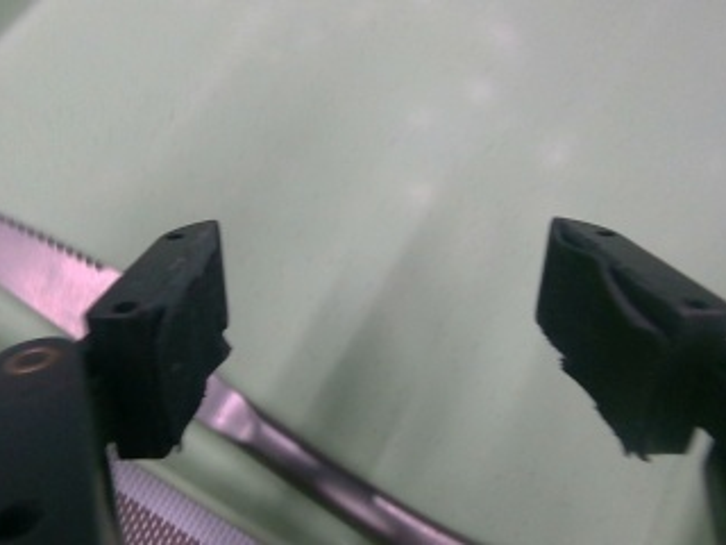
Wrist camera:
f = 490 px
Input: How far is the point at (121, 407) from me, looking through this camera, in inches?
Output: That's 2.9in.
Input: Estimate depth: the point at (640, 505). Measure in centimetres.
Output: Approximately 14.8cm.
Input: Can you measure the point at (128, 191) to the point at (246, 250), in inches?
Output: roughly 1.6in
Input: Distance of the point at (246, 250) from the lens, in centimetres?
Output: The camera is 14.9cm from the point at (246, 250).
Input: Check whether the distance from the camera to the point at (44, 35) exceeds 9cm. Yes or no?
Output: yes
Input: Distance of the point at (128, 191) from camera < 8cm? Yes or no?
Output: no
